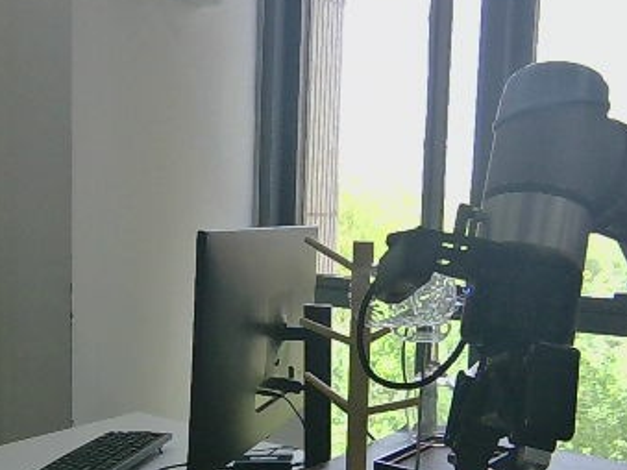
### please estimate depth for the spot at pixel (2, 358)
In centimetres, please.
256.1 centimetres

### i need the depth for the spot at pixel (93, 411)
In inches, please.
99.6 inches

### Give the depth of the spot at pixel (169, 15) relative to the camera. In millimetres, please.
2809 millimetres

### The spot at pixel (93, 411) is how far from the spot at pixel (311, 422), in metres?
1.448 metres

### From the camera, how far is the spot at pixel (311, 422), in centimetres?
126.8 centimetres

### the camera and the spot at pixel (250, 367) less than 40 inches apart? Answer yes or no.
no

